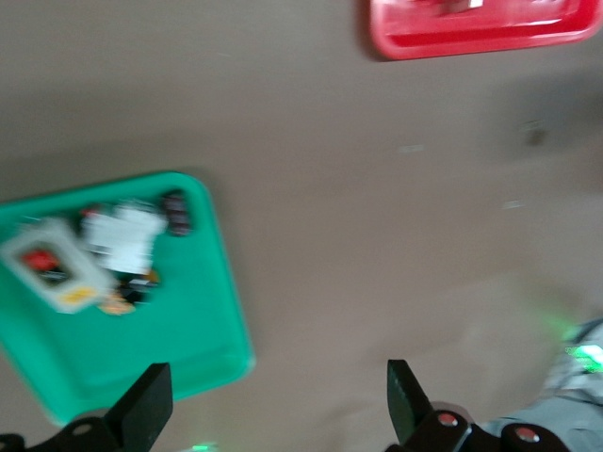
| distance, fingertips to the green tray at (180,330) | 15.6 in |
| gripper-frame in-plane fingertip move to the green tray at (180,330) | left 6.5 in / down 4.3 in |
